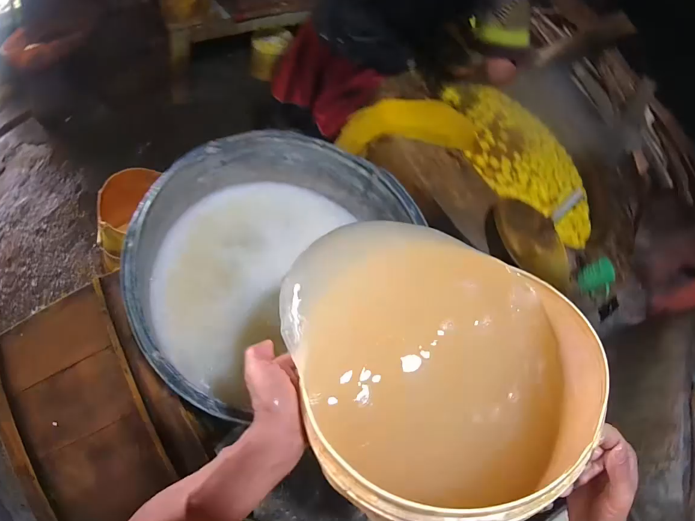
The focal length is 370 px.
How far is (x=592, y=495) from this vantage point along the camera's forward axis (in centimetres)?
24.4

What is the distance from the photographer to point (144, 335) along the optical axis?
0.521m

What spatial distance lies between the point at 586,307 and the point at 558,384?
803mm

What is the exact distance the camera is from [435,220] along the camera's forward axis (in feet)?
3.285

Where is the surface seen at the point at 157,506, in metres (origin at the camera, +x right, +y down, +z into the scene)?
(-0.189, 0.230, 0.263)

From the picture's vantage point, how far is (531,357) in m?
0.368

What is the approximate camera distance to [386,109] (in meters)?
0.964

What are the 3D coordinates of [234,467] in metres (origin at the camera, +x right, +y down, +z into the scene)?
(-0.107, 0.186, 0.289)

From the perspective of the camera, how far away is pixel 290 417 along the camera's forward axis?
319mm

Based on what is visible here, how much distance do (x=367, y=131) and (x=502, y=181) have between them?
0.580 m

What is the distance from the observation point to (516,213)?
95.5cm

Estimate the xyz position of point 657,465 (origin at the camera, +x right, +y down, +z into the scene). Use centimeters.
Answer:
(126.5, 81.8, 93.6)

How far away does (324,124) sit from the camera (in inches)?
48.91

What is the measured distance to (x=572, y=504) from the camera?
0.836ft

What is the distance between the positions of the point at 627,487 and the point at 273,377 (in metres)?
0.345
